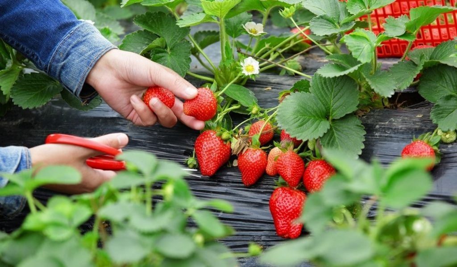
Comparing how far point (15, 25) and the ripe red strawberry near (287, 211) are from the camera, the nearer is the ripe red strawberry near (287, 211).
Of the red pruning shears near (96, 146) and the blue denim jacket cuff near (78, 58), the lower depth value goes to the red pruning shears.
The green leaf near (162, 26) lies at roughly 93 cm from the camera.
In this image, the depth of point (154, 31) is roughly 92 cm.
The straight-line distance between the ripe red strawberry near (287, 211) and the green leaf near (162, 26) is 31 cm.
